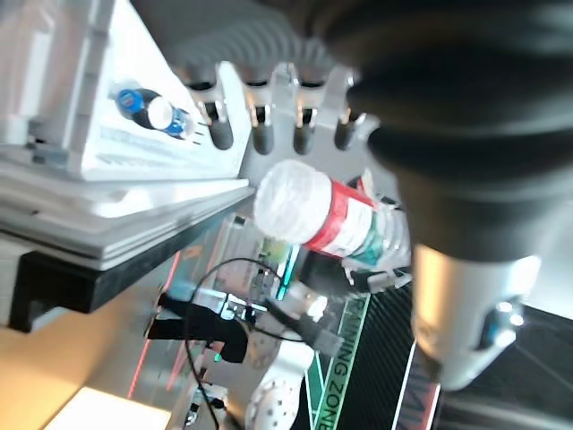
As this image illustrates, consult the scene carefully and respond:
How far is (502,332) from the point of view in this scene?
107 millimetres

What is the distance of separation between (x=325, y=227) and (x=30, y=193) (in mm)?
199

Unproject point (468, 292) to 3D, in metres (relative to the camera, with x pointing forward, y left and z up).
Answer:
(0.095, -0.059, -0.021)

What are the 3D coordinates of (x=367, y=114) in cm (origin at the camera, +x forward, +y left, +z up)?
(7.0, -1.9, 2.9)

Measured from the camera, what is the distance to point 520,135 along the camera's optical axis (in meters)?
0.056

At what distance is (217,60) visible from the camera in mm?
97

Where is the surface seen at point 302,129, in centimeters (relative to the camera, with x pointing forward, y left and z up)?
(18.3, -0.6, 6.7)

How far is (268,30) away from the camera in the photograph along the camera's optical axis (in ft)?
0.256

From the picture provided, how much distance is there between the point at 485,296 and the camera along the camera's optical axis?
0.094m

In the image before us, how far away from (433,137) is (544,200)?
0.031 m

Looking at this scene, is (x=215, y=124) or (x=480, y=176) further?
(x=215, y=124)

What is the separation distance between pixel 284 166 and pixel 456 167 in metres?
0.168

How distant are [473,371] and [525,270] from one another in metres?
0.070

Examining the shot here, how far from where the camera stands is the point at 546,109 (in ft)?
0.163

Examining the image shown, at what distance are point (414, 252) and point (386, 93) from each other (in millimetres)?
58

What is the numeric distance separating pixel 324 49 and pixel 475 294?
9.0 centimetres

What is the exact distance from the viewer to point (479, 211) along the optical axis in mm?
71

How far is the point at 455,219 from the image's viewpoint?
0.076 metres

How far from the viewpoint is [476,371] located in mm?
133

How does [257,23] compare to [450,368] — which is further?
[450,368]

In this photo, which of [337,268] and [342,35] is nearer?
[342,35]

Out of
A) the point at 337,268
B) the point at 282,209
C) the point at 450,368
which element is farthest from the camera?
the point at 337,268

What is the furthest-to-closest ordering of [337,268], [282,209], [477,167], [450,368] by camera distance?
1. [337,268]
2. [282,209]
3. [450,368]
4. [477,167]
